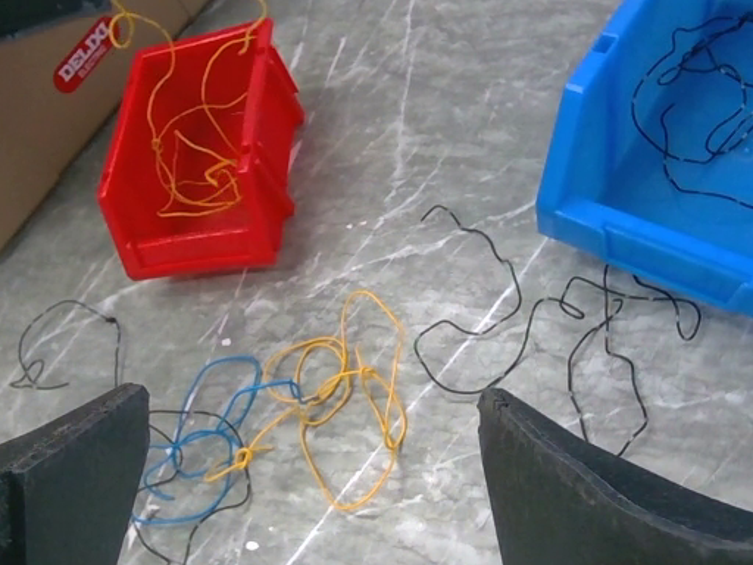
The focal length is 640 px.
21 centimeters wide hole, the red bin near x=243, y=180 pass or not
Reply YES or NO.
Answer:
YES.
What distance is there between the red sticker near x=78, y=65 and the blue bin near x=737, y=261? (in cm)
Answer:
51.8 centimeters.
